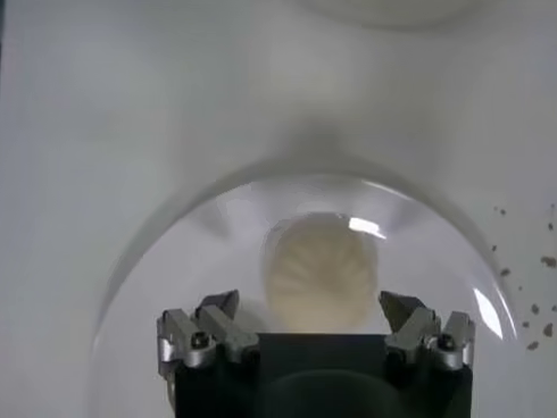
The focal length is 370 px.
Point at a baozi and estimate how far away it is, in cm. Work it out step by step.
Pixel: (321, 272)
Edge pixels: (262, 272), (376, 272)
Apparent span = 376 - 262 = 114 px
True span: about 8.9 cm
Distance = focal length * true span / apparent span = 370 * 8.9 / 114 = 28.9 cm
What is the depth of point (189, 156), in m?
0.29
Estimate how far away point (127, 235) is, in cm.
28.2
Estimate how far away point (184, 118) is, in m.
0.29
